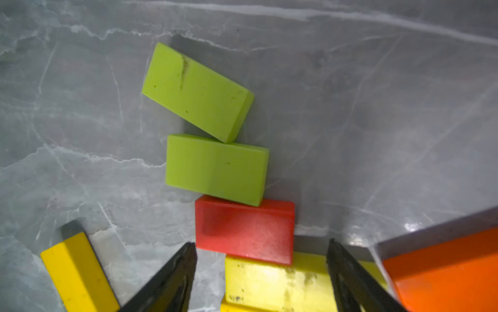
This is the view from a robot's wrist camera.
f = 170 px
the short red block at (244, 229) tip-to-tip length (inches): 2
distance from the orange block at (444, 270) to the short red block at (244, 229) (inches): 4
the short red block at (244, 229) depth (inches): 4
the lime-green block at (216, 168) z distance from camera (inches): 4
